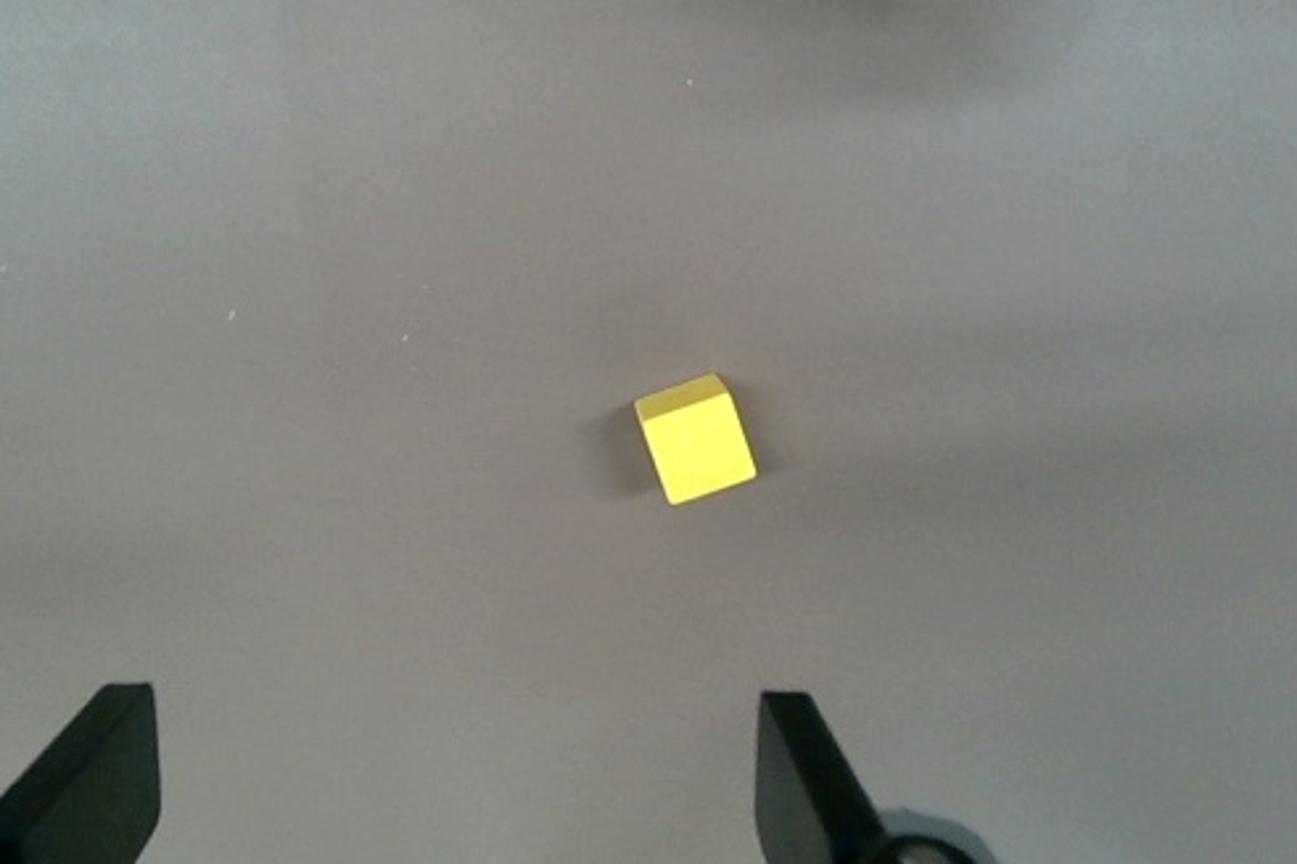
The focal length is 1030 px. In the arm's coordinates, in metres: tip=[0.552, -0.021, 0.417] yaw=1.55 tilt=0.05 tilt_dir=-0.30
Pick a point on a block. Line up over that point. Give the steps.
Block: pixel (693, 439)
Going straight down, the gripper lands at: (518, 327)
Error right in the picture ≈ 0.093 m
Error up in the picture ≈ -0.054 m
Picture right, in the arm's axes = (cos(yaw), sin(yaw)) = (cos(1.55), sin(1.55)) = (0.021, 1.000)
Picture up, in the arm's axes = (-sin(yaw), cos(yaw)) = (-1.000, 0.021)
Move = error right × picture right + error up × picture up = 0.093 × (0.021, 1.000) + (-0.054) × (-1.000, 0.021) = (0.056, 0.092) m
Target = tip + move = (0.552, -0.021) + (0.056, 0.092) = (0.608, 0.071) m
Length of the move = √(0.056² + 0.092²) = 0.108 m
Already lined up (within 0.02 m)? 0.108 ≥ 0.02, so no
